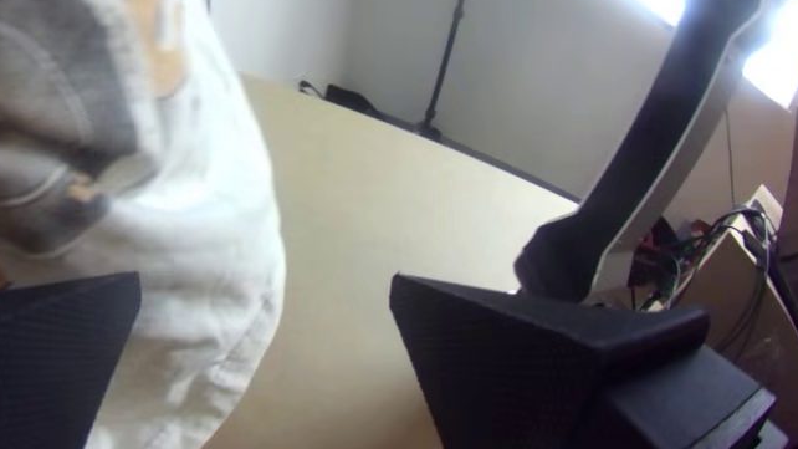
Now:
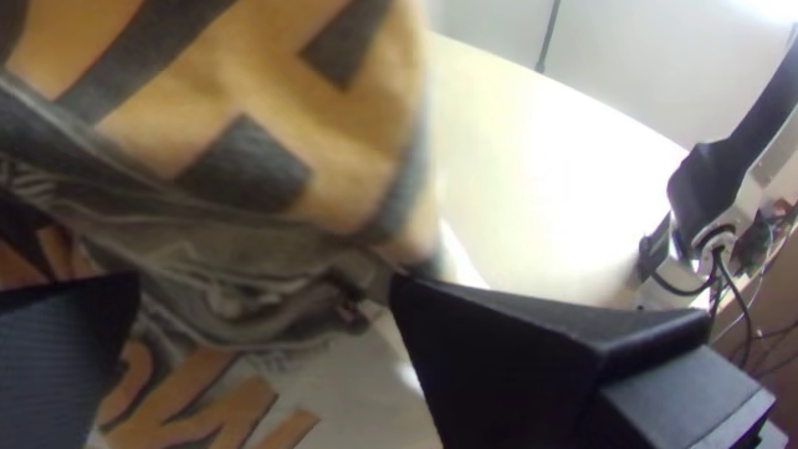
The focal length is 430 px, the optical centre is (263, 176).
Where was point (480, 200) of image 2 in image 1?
[308, 273]
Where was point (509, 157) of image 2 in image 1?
[349, 224]
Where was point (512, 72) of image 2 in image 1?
[371, 130]
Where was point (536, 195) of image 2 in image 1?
[375, 265]
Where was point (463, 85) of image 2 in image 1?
[312, 146]
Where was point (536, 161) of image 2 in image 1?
[381, 227]
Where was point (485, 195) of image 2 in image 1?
[315, 268]
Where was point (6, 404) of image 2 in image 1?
on the gripper
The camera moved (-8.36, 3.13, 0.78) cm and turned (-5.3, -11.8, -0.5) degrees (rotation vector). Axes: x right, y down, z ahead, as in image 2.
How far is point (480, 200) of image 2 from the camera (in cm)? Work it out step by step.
In image 1: (308, 273)
Lens distortion: too large to triangulate
Depth by eye ≈ 36.5 cm
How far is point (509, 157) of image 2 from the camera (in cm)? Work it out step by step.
In image 1: (349, 224)
Lens distortion: too large to triangulate
Depth by eye ≈ 39.9 cm
